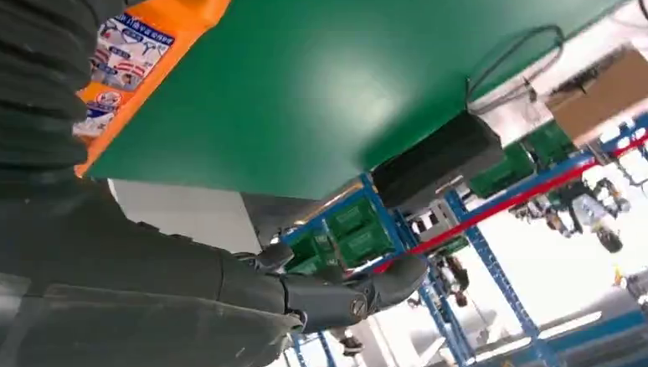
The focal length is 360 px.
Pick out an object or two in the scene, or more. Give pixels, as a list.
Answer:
- bottle (140,45)

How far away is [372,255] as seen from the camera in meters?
1.91

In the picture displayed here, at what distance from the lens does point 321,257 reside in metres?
2.07

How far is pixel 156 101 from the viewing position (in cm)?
34.1

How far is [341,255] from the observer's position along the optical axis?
1983 mm

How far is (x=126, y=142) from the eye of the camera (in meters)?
0.37

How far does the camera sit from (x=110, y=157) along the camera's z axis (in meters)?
0.39
